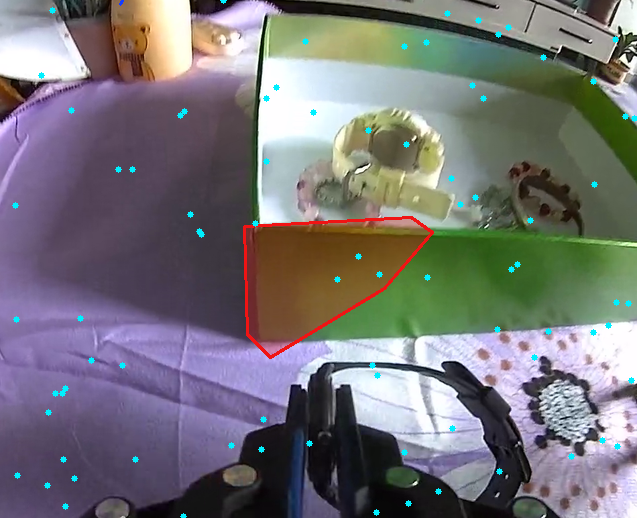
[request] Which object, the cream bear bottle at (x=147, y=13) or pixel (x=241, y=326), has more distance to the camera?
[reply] cream bear bottle at (x=147, y=13)
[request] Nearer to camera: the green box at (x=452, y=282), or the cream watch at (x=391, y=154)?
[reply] green box
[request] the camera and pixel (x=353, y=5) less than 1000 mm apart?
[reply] no
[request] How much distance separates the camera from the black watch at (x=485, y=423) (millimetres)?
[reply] 131
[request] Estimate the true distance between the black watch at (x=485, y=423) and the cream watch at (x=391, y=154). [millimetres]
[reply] 171
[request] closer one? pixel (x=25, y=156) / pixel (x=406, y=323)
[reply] pixel (x=406, y=323)
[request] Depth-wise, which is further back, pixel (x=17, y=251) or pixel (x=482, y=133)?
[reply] pixel (x=482, y=133)
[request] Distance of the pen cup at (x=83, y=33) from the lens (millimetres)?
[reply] 278
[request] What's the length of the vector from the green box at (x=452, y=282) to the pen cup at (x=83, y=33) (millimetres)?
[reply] 353
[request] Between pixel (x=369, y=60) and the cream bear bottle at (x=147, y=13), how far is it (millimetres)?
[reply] 182
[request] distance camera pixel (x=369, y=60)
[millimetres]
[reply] 279
